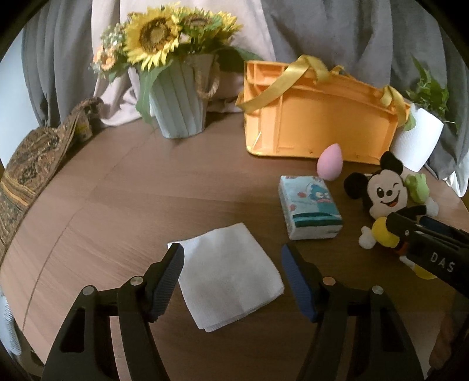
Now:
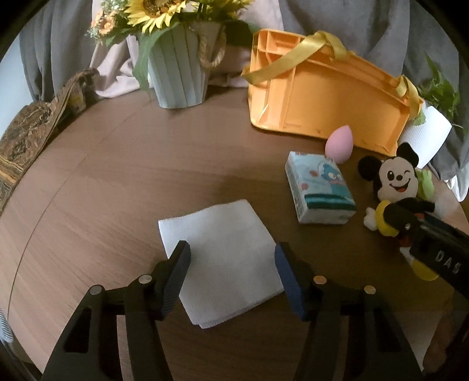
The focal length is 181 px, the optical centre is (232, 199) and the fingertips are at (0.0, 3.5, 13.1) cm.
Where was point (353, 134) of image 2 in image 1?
[343, 151]
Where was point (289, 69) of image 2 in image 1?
[276, 97]
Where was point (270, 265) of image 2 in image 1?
[264, 276]
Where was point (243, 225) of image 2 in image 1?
[239, 245]
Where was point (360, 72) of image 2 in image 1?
[344, 90]
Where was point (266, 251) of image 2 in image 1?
[260, 265]
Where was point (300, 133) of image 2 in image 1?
[293, 155]
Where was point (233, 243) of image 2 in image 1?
[231, 260]
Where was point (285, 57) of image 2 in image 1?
[272, 87]
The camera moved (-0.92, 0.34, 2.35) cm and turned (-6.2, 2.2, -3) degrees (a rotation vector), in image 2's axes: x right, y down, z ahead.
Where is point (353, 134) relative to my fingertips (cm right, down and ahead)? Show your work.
Same point in image 1: (343, 151)
Lens distortion: too large to triangulate
Depth by eye: about 22.4 cm
Right of the camera: about 19.2 cm
Down from the camera: about -10.2 cm
From the fingertips = (right, down, depth) - fingertips = (19.2, -10.2, 22.4) - (0.0, 3.5, 13.1) = (19.2, -13.7, 9.3) cm
Between the fingers? no
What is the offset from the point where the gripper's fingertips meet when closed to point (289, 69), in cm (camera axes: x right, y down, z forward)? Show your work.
Same point in image 1: (276, 97)
Lens distortion: too large to triangulate
Depth by eye: about 15.8 cm
Right of the camera: about 6.4 cm
Down from the camera: about -14.7 cm
From the fingertips = (right, down, depth) - fingertips = (6.4, -14.7, 15.8) - (0.0, 3.5, 13.1) = (6.4, -18.2, 2.7) cm
Between the fingers? no
